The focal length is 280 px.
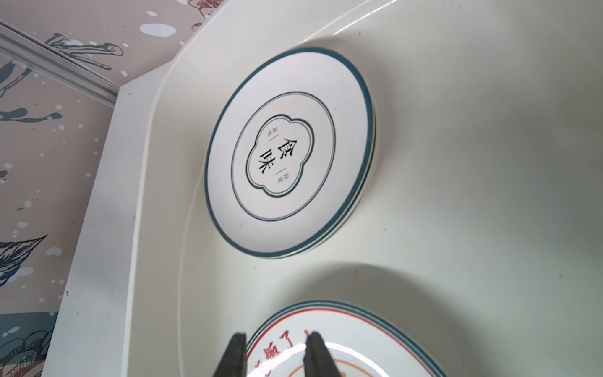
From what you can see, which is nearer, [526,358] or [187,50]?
[526,358]

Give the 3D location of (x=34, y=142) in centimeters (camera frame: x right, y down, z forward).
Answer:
(-53.5, -8.5, 51.4)

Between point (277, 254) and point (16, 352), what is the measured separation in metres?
0.636

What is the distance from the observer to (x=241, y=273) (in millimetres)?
280

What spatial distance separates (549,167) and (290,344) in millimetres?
198

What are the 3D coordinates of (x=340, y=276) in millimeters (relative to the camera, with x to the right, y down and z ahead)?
(29, 65, 227)

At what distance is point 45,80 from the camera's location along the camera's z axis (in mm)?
528

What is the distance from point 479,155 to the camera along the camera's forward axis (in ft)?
0.644

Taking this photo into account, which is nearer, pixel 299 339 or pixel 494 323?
pixel 494 323

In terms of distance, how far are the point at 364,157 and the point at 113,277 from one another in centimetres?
42.1

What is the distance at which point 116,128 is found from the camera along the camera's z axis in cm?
54.8

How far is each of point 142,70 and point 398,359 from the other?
620 millimetres

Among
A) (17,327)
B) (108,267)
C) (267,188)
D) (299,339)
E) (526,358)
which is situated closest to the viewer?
(526,358)

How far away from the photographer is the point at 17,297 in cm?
49.6

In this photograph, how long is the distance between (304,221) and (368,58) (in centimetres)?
14.9

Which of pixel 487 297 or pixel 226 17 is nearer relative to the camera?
pixel 487 297

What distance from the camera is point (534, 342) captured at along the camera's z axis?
0.538 ft

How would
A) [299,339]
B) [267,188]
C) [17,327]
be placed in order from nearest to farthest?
[299,339]
[267,188]
[17,327]

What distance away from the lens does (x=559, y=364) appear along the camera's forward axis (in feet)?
0.517

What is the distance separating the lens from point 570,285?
0.163 meters

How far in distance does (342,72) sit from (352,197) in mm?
101

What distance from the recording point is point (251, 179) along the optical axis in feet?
0.921

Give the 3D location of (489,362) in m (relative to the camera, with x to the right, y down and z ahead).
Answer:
(0.104, 0.091, 0.171)
